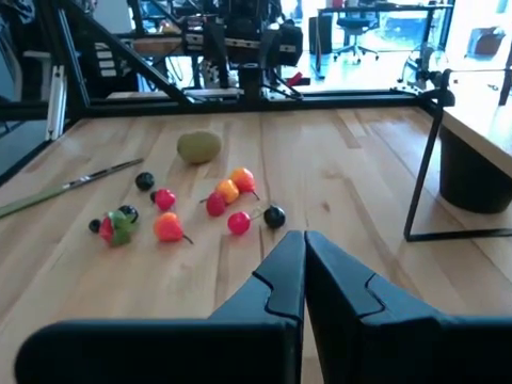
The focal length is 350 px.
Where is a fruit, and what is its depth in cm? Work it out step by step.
Position in the image: (198, 144)
Opposite edges: (177, 147), (220, 147)
Size in pixels = 220 - 177 = 43 px
Actual size ≈ 6.3 cm
Depth = focal length · actual size / size in pixels = 350 · 6.3 / 43 = 51.3 cm
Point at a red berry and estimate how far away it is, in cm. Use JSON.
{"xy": [239, 219], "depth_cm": 38.1}
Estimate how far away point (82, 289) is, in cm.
32.0
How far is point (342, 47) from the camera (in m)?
4.015
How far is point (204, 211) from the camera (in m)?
0.427
